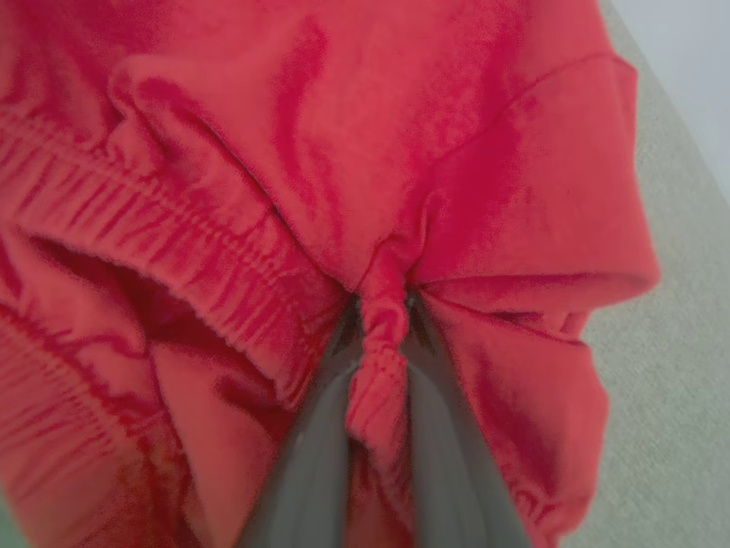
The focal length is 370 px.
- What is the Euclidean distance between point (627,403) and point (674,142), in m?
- 0.153 m.
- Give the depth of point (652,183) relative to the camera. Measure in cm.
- 17.1 cm.
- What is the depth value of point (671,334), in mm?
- 157 mm.
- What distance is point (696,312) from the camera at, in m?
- 0.168 m.
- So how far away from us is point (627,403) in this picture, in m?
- 0.138 m.
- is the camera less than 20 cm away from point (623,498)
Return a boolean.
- True
